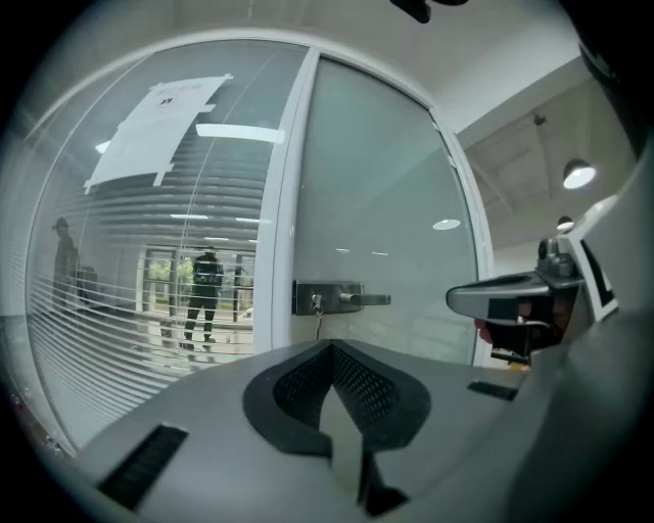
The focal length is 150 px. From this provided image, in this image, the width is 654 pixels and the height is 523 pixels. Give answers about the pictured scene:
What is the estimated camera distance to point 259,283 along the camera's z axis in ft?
0.868

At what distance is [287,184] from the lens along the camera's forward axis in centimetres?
30.0

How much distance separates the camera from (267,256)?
0.273 meters

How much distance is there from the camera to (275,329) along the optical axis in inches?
10.28

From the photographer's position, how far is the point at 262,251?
0.892ft

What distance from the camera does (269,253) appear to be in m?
0.275
